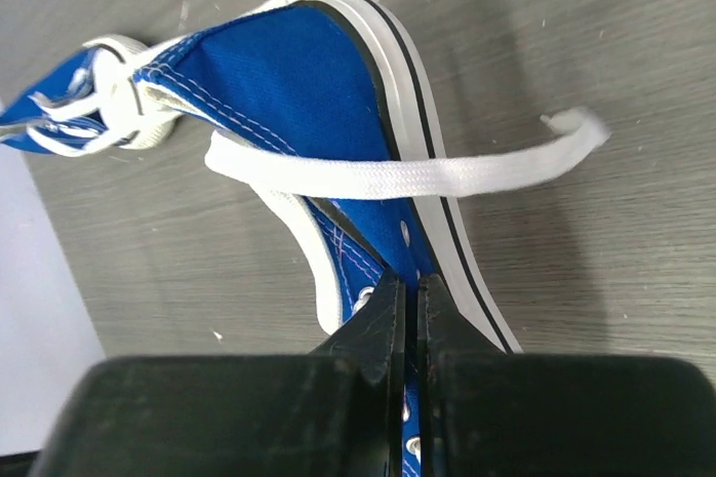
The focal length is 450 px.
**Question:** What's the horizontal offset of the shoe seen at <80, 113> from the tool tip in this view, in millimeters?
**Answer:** 264 mm left to line up with the shoe seen at <80, 113>.

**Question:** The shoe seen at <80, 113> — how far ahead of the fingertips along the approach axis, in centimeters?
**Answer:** Roughly 20.6 cm ahead of the tips.

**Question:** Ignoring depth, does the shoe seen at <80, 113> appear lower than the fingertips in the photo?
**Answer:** No.

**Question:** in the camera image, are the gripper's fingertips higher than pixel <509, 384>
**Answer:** Yes.

